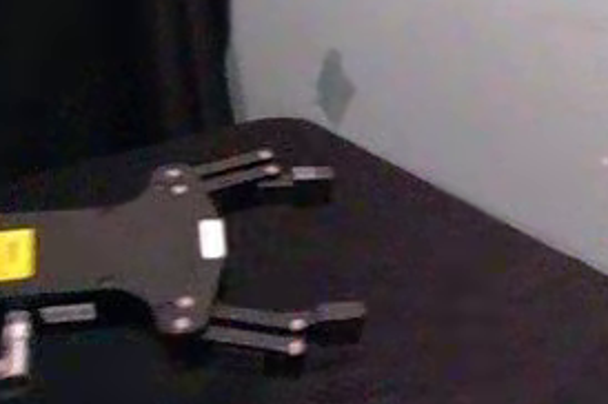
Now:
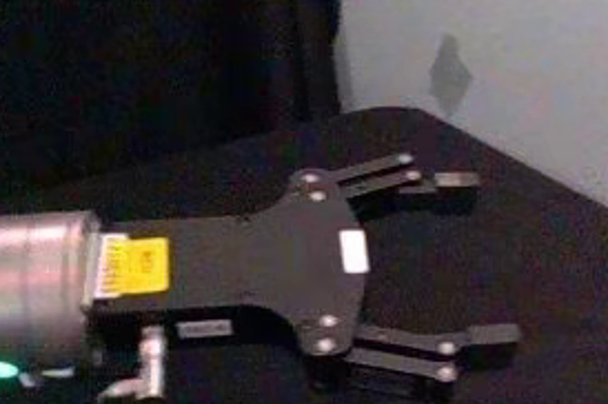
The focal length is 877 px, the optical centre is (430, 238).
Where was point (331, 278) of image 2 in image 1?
[189, 263]
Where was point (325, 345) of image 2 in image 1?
[181, 323]
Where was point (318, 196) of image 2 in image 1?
[180, 189]
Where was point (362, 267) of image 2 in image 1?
[219, 253]
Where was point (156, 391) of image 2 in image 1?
[20, 371]
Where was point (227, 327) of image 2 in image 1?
[90, 310]
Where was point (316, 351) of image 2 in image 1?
[172, 330]
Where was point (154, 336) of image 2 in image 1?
[17, 320]
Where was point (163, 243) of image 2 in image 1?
[28, 233]
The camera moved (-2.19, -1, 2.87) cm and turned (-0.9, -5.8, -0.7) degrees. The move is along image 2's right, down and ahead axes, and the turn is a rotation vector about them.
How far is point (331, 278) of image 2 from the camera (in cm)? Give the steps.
Match in image 1: (189, 263)
Lens distortion: small
Without the rotation = (189, 263) rotated by (0.9, 5.8, 0.7) degrees = (282, 246)
Parallax in x = 282 - 331 = -49 px
Pixels from centre = 282 - 430 = -148 px
Depth = (focal length · move right - pixels from centre · move ahead) / parallax = (877 · (-2.19) - (-148) · 2.87) / (-49) = (-1920.63 - (-424.76)) / (-49) = -1495.87 / (-49) = 30.5 cm
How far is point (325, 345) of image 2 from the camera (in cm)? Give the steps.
Match in image 1: (181, 323)
Lens distortion: small
Without the rotation = (181, 323) rotated by (0.9, 5.8, 0.7) degrees = (274, 305)
Parallax in x = 274 - 325 = -51 px
Pixels from centre = 274 - 430 = -156 px
Depth = (focal length · move right - pixels from centre · move ahead) / parallax = (877 · (-2.19) - (-156) · 2.87) / (-51) = (-1920.63 - (-447.72)) / (-51) = -1472.91 / (-51) = 28.9 cm
